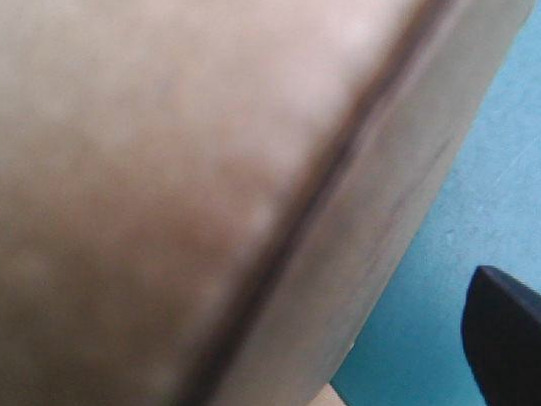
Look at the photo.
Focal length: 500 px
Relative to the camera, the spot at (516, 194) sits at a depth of 19.8 centimetres.
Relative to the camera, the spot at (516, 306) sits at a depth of 10.0 centimetres.
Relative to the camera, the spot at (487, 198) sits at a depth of 20.0 centimetres.
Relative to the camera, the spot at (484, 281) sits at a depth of 11.3 centimetres.
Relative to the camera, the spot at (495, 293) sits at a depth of 10.8 centimetres.
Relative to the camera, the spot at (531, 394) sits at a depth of 9.7 centimetres.
